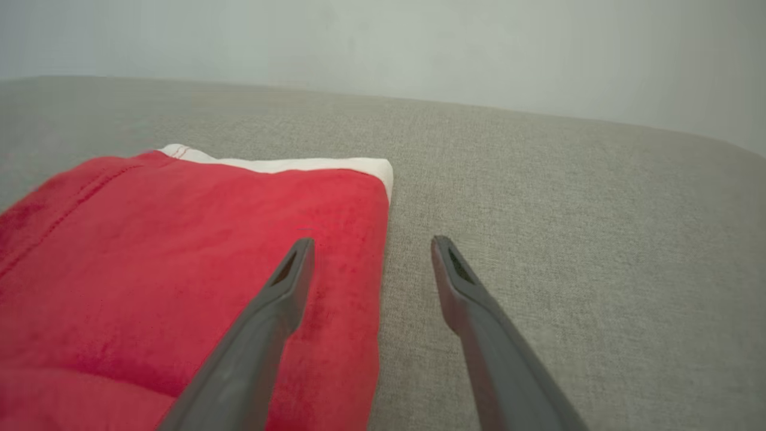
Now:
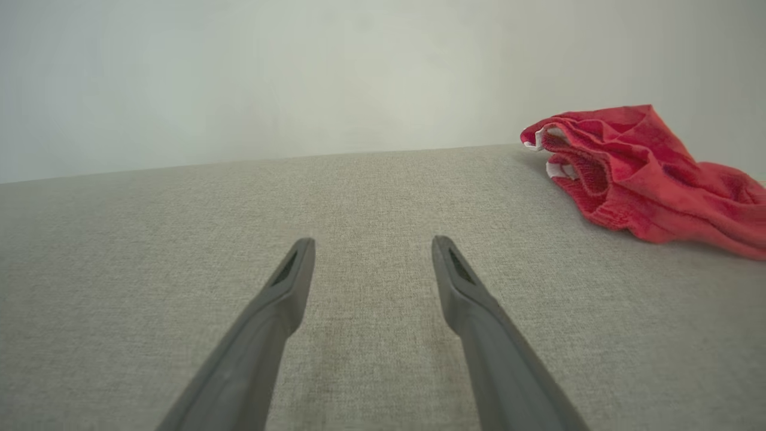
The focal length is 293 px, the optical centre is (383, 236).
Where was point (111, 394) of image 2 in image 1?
hidden
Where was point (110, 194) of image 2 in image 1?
[186, 125]
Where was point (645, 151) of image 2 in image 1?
out of view
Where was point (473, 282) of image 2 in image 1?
on the gripper
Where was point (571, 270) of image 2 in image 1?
[703, 342]
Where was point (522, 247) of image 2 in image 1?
[649, 296]
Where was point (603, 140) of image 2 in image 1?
out of view
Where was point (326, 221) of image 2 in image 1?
[418, 210]
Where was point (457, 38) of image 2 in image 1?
out of view
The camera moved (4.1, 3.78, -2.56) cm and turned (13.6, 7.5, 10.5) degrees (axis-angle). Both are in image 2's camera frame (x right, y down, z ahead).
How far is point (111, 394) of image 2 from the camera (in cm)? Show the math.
Match in image 1: hidden, so can't triangulate
Depth ≈ 12.3 cm
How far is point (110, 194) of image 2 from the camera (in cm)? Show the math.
Match in image 1: (186, 125)
Lens distortion: too large to triangulate
Depth ≈ 27.4 cm
